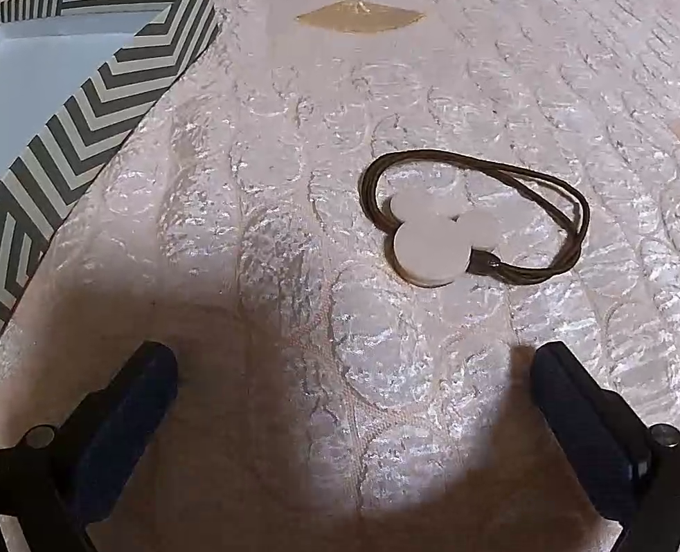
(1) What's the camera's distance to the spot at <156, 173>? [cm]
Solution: 15.0cm
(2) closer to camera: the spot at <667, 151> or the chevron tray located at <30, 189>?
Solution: The chevron tray located at <30, 189>
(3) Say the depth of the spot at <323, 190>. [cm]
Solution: 14.4cm
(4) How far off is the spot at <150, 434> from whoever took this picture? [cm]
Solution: 9.5cm
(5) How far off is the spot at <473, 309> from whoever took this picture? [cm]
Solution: 12.1cm
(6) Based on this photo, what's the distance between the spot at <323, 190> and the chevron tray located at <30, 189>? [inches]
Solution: 4.1in
